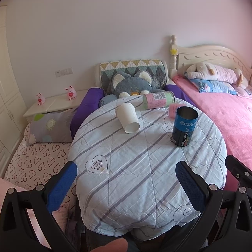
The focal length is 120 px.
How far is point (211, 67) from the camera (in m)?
0.942
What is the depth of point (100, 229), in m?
0.271
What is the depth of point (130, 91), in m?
1.026
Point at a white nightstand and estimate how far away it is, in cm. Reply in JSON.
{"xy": [56, 104], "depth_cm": 121.9}
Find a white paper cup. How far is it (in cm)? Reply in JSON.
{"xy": [127, 117], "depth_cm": 38.7}
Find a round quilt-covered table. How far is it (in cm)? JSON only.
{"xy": [128, 174], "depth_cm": 28.9}
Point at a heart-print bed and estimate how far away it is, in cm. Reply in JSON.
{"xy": [31, 161], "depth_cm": 83.7}
